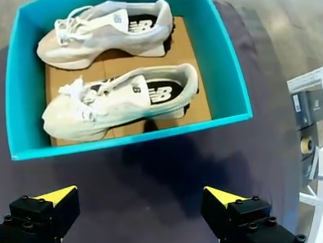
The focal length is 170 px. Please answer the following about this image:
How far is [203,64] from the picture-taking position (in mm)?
355

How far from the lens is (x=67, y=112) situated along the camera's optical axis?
0.26 metres

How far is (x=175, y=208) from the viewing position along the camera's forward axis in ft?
1.14

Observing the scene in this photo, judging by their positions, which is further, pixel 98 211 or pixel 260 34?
pixel 260 34

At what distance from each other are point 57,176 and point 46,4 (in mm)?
368

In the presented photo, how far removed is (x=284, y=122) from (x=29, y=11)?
697mm

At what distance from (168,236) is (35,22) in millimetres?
578

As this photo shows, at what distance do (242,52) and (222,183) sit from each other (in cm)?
34.2

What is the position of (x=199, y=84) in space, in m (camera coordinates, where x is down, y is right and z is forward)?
(-0.083, 0.086, 0.377)

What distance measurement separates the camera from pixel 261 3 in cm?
46.6

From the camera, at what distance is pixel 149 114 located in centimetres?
27.8

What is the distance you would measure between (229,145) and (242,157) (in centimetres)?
4.9

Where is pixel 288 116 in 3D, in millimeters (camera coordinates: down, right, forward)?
(-18, 389, 426)

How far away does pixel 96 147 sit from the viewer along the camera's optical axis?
0.20 metres

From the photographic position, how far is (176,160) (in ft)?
1.17

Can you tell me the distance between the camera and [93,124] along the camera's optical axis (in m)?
0.26

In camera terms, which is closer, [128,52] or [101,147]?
[101,147]

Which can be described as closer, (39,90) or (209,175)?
(39,90)

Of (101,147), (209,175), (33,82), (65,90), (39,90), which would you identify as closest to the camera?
(101,147)

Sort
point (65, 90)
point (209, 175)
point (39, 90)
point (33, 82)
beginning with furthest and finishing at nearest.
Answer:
point (209, 175)
point (39, 90)
point (33, 82)
point (65, 90)

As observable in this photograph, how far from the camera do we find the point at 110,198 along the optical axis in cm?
32.7

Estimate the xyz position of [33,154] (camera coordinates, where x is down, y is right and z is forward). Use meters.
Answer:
(0.045, -0.177, 0.190)

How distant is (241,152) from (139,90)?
28.7 cm
